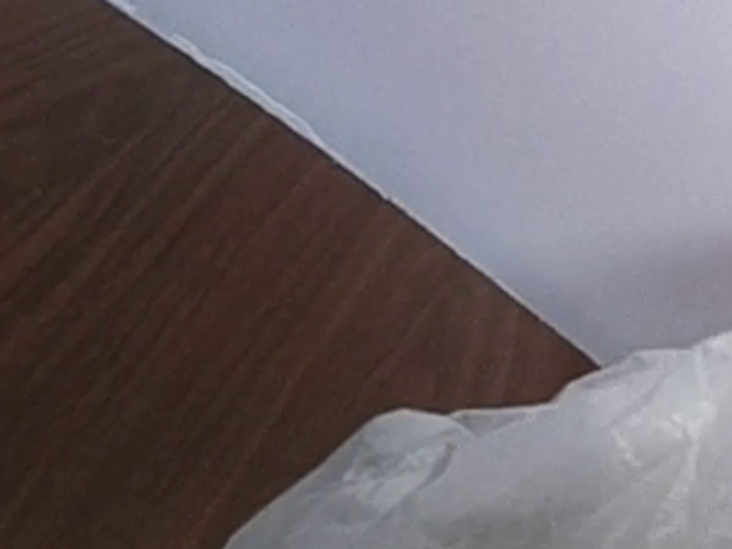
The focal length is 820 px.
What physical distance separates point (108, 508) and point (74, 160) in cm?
15.6

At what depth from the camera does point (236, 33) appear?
0.49 m

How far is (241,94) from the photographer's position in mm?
433

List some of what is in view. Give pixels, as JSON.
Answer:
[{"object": "bag", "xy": [686, 533]}]

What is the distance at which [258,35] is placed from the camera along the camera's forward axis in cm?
48.8

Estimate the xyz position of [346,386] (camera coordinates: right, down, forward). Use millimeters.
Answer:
(-8, 44, 324)

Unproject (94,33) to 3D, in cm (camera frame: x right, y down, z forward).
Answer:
(-13.7, -12.6, 39.6)

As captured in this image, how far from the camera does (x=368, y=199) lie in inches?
17.10

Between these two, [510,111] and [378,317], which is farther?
[510,111]

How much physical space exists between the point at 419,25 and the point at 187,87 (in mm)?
141

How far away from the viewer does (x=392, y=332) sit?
1.206 ft

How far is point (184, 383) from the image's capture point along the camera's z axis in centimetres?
27.5

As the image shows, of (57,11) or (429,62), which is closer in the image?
(57,11)

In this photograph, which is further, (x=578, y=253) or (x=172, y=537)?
(x=578, y=253)

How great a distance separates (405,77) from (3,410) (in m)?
0.32

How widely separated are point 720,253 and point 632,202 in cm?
6.5

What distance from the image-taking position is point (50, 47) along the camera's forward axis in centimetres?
36.5

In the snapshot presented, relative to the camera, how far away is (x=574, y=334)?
52.5 cm
